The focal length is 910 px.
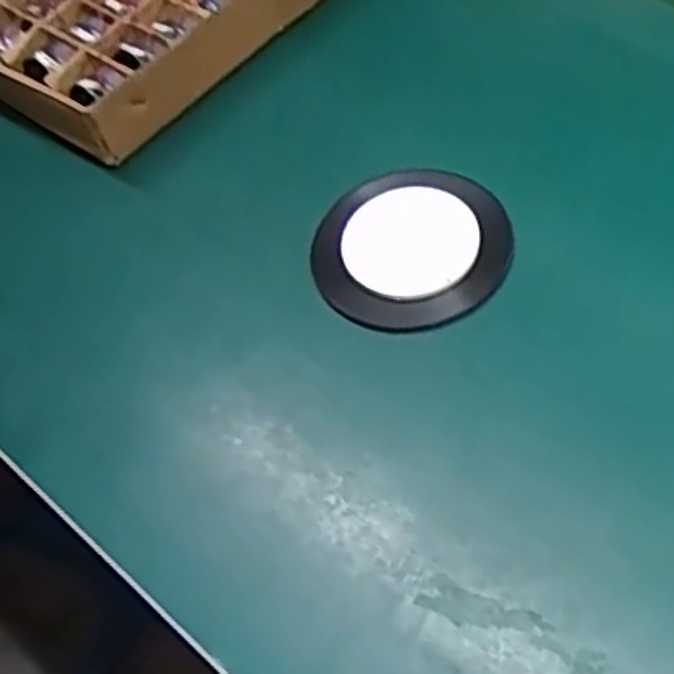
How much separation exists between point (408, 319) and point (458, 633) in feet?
0.514

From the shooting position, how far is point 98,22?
1.878 ft

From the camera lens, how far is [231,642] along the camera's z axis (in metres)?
0.376

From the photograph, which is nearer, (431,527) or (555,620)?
(555,620)

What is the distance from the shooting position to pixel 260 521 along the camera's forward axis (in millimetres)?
398

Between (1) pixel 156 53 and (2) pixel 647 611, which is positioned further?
(1) pixel 156 53

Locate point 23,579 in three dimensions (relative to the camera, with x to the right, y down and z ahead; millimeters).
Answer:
(-282, 223, 880)

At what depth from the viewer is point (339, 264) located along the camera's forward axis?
0.465m

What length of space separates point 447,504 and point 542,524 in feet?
0.139

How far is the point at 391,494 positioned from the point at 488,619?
0.070 m

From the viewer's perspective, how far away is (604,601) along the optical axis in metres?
0.348

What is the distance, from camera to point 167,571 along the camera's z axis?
0.394m

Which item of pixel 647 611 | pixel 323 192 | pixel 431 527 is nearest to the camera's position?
pixel 647 611

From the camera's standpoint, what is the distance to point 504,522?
37.7 cm

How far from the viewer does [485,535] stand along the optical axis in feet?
1.238

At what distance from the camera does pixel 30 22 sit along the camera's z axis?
1.915 feet

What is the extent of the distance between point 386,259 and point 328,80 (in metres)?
0.145

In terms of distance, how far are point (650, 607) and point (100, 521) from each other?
23.6cm

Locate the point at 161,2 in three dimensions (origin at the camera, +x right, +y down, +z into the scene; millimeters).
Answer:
(-101, -197, 564)

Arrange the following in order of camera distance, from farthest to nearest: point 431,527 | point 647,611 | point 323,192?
1. point 323,192
2. point 431,527
3. point 647,611

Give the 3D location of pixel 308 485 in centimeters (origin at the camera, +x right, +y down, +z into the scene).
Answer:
(-1.2, 6.5, 40.3)

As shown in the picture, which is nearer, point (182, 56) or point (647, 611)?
point (647, 611)

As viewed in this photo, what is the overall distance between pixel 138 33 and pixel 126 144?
0.070m
